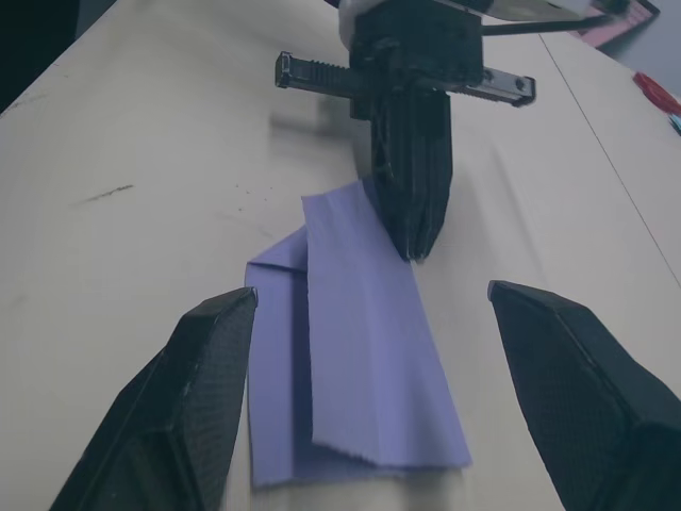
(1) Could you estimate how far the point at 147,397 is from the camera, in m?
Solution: Maybe 0.062 meters.
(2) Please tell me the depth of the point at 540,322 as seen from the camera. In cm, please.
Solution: It's 7.8 centimeters away.
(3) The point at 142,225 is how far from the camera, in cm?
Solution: I'd estimate 14.9 centimeters.
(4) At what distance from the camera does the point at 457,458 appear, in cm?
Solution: 13.9 centimeters or so.
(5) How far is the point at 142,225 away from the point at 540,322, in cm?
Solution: I'd say 13.2 centimeters.
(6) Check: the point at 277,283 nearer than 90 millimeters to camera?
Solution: No.
